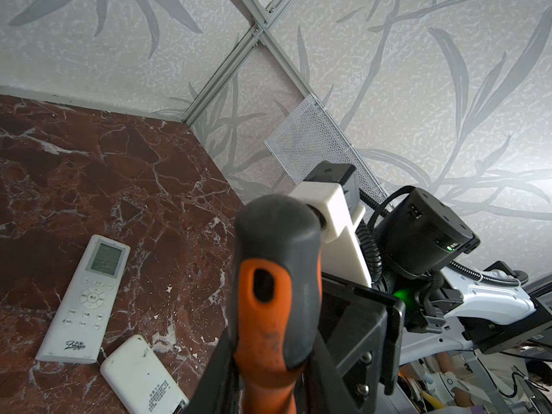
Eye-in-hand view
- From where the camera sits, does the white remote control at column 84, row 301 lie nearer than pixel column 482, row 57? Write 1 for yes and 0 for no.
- 1
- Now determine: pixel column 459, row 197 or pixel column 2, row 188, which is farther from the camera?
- Pixel column 459, row 197.
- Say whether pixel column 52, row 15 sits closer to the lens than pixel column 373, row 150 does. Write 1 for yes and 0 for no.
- 1
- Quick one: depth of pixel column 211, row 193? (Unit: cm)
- Around 67.3 cm.
